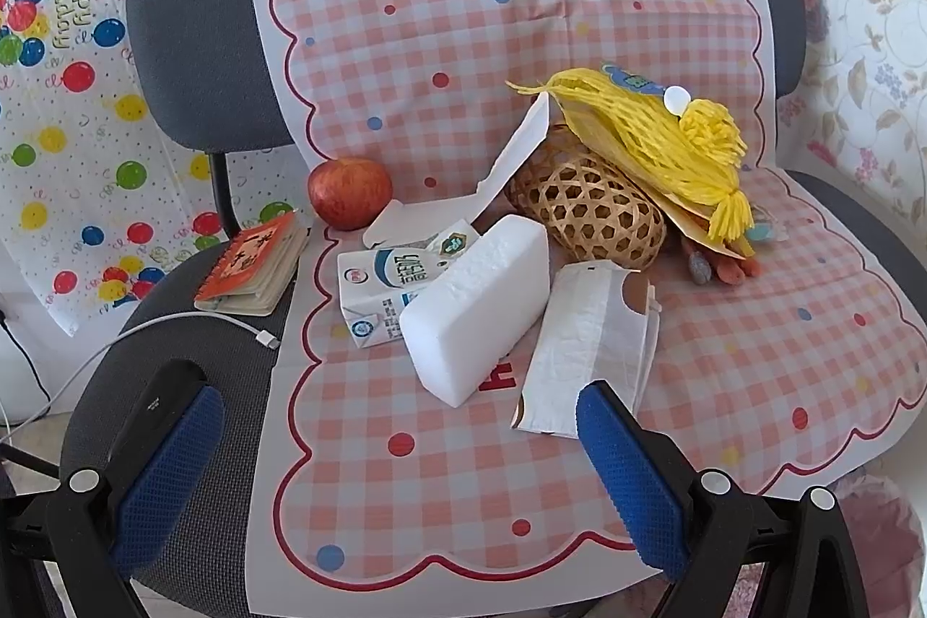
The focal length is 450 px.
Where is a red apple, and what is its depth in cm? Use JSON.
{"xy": [349, 193], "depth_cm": 40.5}
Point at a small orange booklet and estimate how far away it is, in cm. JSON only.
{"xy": [252, 266], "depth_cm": 35.7}
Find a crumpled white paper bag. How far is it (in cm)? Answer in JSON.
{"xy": [591, 345], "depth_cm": 24.3}
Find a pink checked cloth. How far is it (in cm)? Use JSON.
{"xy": [450, 464], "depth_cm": 22.4}
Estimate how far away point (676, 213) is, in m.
0.278
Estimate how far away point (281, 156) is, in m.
0.593
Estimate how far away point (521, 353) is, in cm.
27.1
